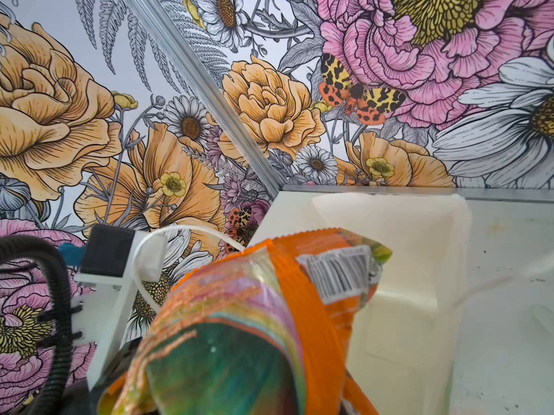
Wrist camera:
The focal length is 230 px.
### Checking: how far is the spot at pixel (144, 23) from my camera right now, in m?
Around 0.516m.

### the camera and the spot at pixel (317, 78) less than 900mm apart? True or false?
true

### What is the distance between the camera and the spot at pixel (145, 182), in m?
The camera is 0.535m from the spot at pixel (145, 182).

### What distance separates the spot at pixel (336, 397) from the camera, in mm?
The spot at pixel (336, 397) sits about 60mm away.

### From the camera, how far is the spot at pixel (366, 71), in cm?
Around 39.4cm.

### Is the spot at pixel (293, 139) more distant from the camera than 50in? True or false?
false

